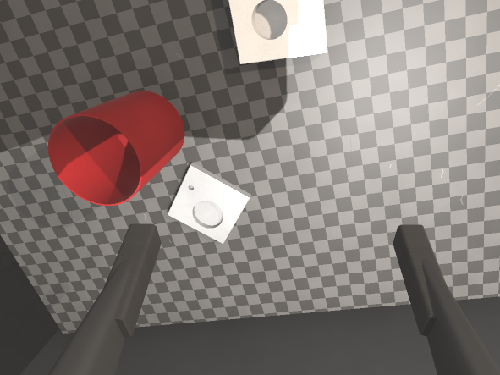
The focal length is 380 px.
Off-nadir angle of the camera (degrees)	27
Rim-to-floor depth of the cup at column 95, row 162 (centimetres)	8.9
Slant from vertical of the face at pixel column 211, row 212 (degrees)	90
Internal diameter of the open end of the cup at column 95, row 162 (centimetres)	6.8
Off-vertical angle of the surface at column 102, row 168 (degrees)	1
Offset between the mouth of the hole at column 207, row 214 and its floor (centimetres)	0.6
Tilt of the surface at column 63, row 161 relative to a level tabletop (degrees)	90
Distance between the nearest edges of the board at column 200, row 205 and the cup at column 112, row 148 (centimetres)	1.6
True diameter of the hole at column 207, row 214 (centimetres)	3.2
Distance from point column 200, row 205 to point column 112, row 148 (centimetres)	9.5
